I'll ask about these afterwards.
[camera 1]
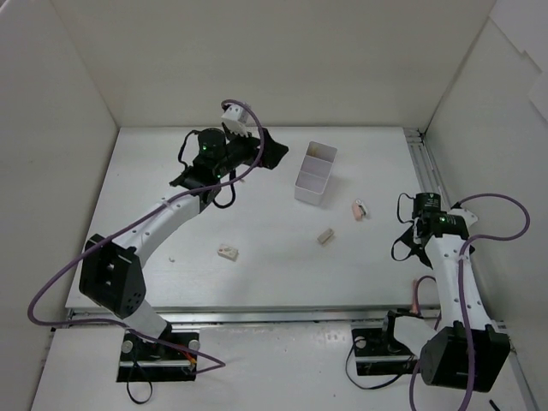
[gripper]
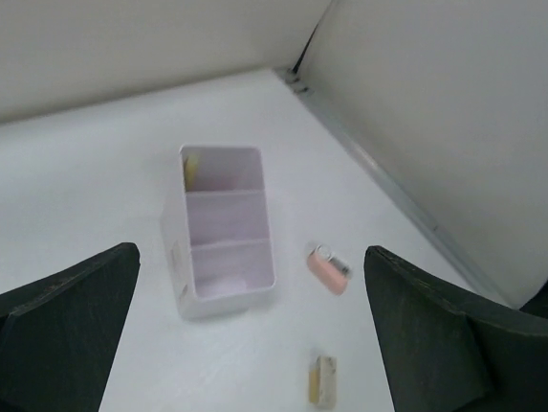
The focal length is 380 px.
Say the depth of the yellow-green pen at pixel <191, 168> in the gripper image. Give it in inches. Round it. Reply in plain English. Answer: About 16 in from the camera.
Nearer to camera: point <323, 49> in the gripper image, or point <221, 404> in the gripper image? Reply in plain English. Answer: Point <221, 404> in the gripper image is nearer.
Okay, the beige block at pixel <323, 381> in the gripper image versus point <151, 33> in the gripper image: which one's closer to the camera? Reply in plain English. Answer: Looks like the beige block at pixel <323, 381> in the gripper image.
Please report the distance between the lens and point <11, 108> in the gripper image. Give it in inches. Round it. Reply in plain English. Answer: Close to 18 in.
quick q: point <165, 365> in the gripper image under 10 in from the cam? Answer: No
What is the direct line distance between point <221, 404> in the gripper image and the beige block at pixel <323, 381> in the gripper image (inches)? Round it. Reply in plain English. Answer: The distance is about 5 in.
